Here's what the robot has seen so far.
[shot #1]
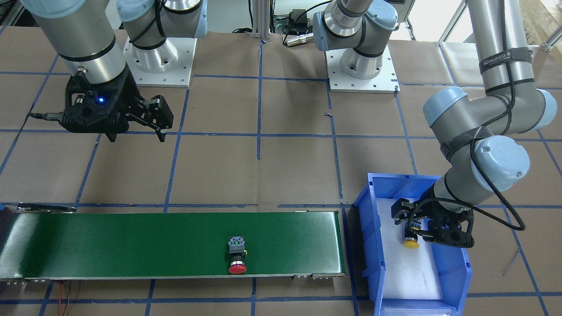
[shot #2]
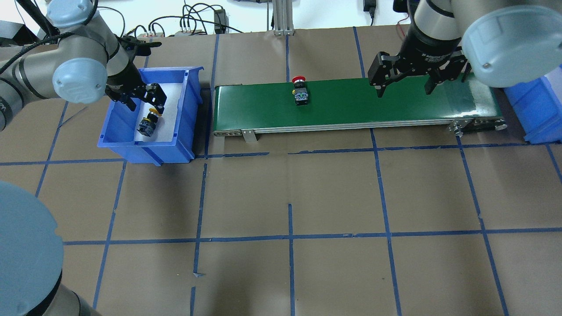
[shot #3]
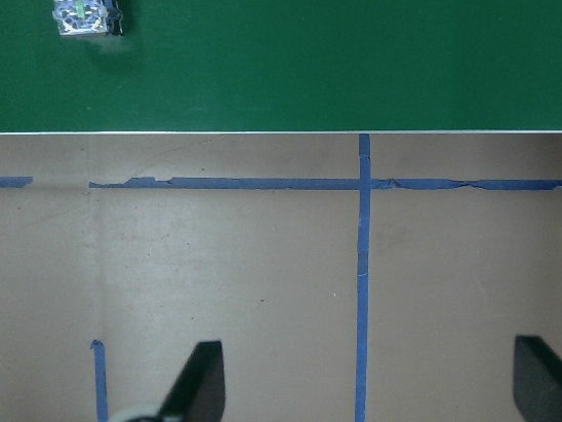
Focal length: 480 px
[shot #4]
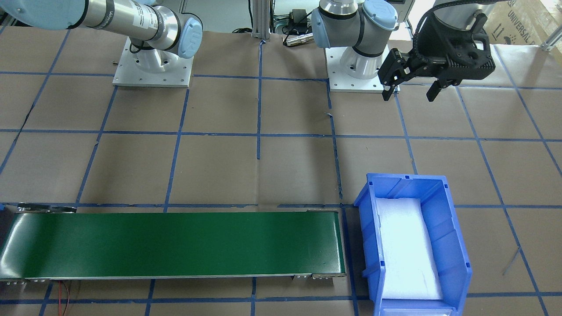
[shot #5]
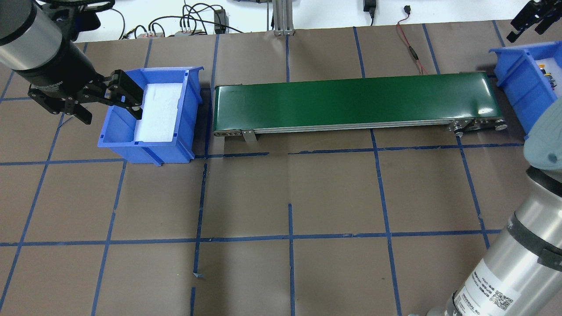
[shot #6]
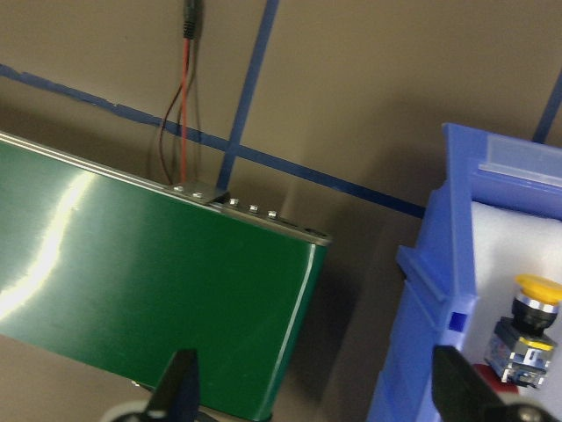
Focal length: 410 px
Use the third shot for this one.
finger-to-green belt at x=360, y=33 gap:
25.3 centimeters.
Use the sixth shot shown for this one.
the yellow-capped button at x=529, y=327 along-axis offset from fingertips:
13.7 centimeters.
